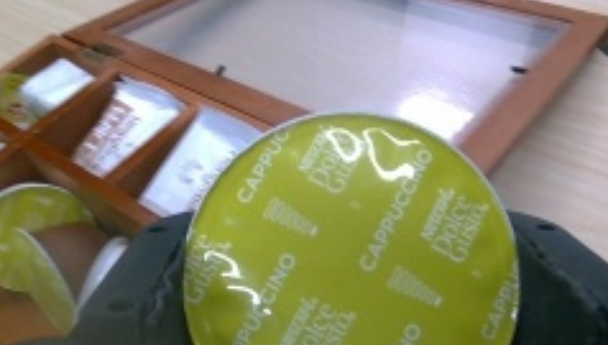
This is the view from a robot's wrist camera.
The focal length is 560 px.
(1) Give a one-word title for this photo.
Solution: Coffee
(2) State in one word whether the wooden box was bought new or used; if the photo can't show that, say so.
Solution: Unknown
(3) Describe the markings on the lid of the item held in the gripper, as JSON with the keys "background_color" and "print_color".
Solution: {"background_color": "green", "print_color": "white"}
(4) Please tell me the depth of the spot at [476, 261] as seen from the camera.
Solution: It's about 8.4 centimeters away.
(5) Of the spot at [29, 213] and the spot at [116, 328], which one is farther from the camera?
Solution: the spot at [29, 213]
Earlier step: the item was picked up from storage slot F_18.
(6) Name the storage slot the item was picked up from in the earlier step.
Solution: Slot F_18
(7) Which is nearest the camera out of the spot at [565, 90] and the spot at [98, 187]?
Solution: The spot at [98, 187].
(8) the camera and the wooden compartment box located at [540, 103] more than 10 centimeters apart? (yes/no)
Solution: yes
